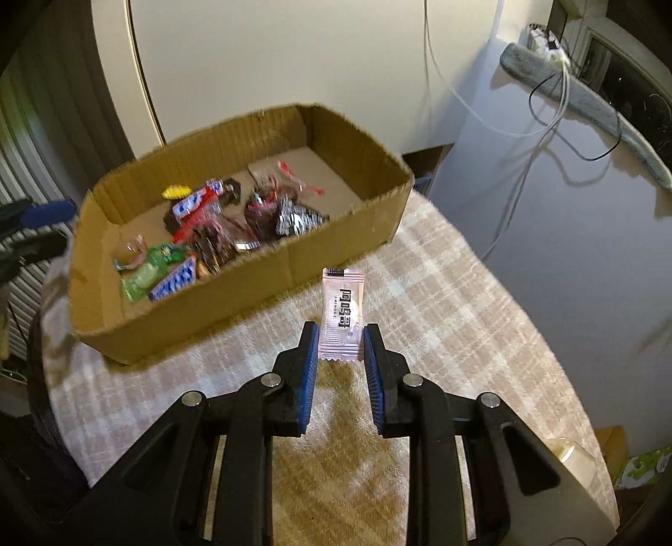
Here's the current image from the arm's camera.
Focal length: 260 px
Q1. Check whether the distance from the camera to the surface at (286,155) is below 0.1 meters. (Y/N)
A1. N

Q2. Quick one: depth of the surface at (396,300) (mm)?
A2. 188 millimeters

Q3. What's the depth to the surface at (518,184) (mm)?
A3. 462 millimeters

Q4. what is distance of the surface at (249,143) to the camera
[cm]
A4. 24 centimeters

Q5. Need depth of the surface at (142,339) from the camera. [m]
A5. 0.12 meters

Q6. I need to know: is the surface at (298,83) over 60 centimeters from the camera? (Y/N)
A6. N

